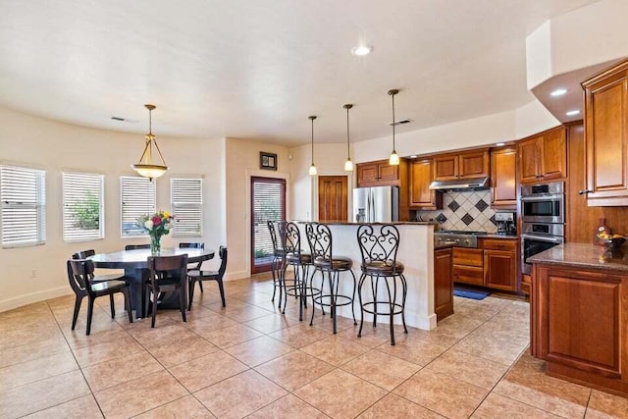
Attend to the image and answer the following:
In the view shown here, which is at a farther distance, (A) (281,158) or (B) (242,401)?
(A) (281,158)

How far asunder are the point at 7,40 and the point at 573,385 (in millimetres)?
5161

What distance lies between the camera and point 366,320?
3816 millimetres

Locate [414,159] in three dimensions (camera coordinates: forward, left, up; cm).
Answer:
(607, -187, 93)

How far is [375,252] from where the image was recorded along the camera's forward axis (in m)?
3.81

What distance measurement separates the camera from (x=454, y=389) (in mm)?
2355

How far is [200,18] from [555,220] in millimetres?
4491

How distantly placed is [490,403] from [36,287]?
5865 millimetres

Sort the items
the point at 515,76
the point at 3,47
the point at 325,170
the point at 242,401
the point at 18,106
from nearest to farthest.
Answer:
1. the point at 242,401
2. the point at 3,47
3. the point at 515,76
4. the point at 18,106
5. the point at 325,170

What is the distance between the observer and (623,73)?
235cm

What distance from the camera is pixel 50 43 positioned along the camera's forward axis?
272cm

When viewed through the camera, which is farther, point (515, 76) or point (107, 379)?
point (515, 76)

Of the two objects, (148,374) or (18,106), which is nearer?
(148,374)

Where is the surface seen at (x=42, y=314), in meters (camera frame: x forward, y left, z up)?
(4.15, 3.46, -1.34)

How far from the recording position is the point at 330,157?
6.79 m

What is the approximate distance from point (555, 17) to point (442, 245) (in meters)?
2.29

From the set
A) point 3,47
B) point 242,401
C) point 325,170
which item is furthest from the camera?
point 325,170

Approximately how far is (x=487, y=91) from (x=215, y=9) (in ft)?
10.7

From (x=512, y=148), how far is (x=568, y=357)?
337 centimetres

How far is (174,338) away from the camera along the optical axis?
11.0 feet

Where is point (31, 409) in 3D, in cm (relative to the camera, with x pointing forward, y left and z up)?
(217, 188, -133)

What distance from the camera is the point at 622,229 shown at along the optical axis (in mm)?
3334

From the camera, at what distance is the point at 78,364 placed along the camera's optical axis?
2781mm
